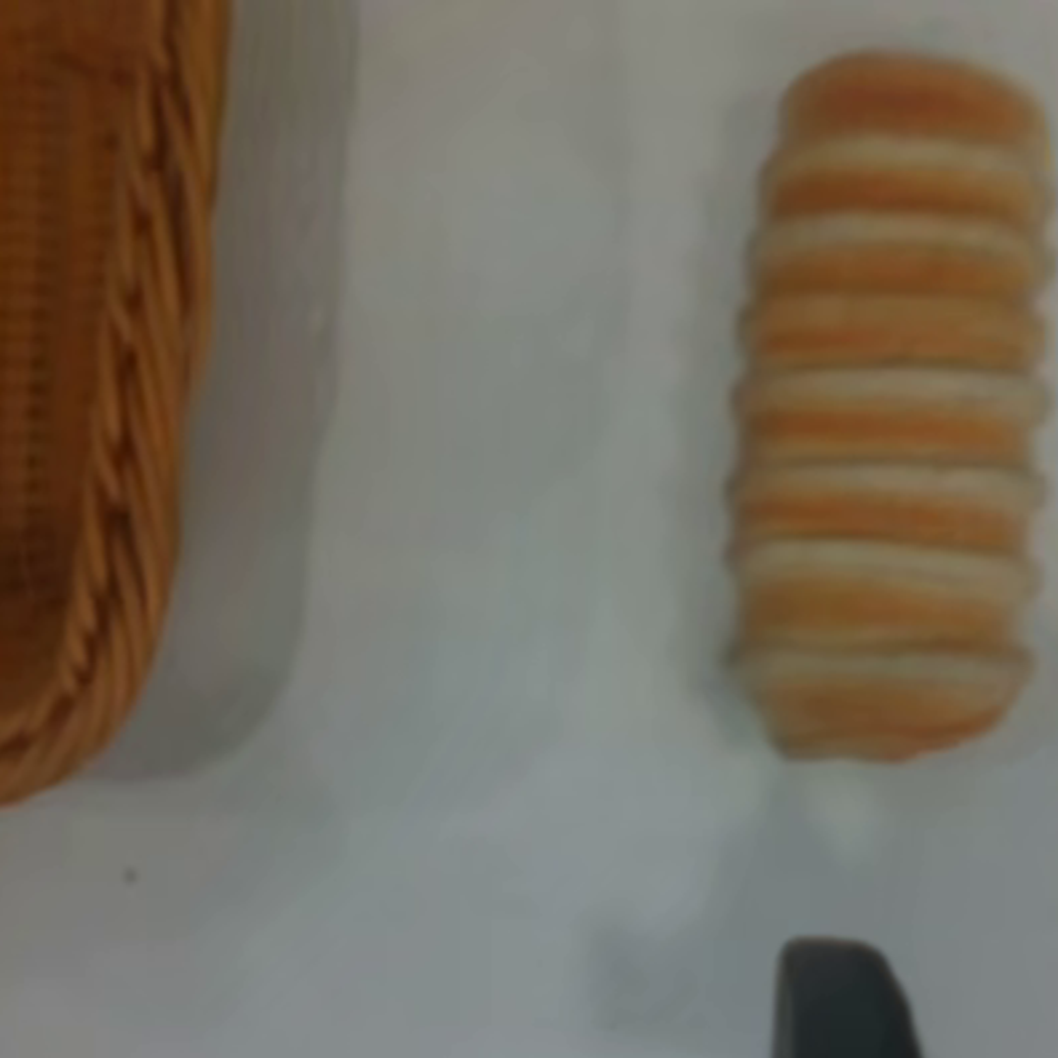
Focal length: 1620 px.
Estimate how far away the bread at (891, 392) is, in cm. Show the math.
Real size ≈ 13.8 cm
Edges: (872, 757), (910, 61)
Size in pixels = √((910 - 872)² + (757 - 61)²) = 697 px
Depth = focal length × real size / size in pixels = 1620 × 13.8 / 697 = 32.1 cm
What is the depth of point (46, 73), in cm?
36.9
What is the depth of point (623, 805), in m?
0.355
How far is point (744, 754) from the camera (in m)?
0.354
